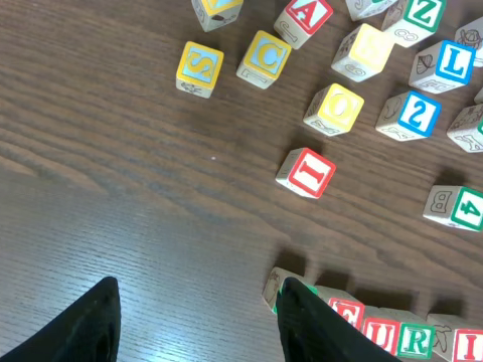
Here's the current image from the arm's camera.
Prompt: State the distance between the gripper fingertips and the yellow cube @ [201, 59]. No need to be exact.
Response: 20 centimetres.

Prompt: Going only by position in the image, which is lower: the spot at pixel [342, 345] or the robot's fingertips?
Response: The spot at pixel [342, 345].

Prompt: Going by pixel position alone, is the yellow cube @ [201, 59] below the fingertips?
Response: No.

